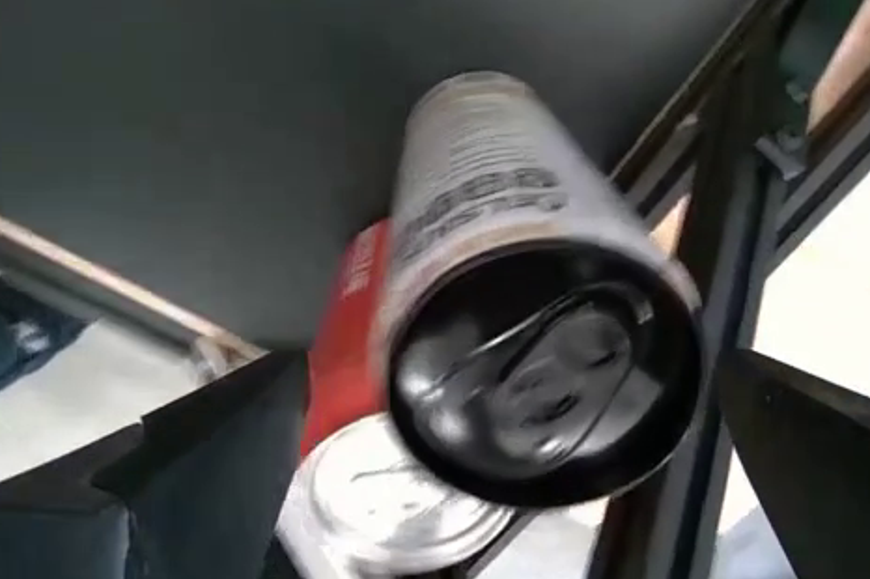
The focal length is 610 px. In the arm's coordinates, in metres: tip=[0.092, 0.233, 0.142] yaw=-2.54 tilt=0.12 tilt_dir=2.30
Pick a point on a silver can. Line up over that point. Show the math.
Silver can: at (534, 327)
Going straight down, the gripper lands at: (515, 364)
Gap right in the picture ≈ 0.004 m
Gap up in the picture ≈ 0.007 m
Picture right, in the arm's axes = (cos(yaw), sin(yaw)) = (cos(-2.54), sin(-2.54)) = (-0.824, -0.566)
Picture up, in the arm's axes = (-sin(yaw), cos(yaw)) = (0.566, -0.824)
Move = gap right · picture right + gap up · picture up = 0.004 · (-0.824, -0.566) + 0.007 · (0.566, -0.824) = (0.001, -0.008) m
Target = tip + move = (0.092, 0.233) + (0.001, -0.008) = (0.093, 0.225) m
Distance to move = √(0.001² + (-0.008)²) = 0.008 m
Lined up before the move (within 0.02 m)? 0.008 < 0.02, so yes
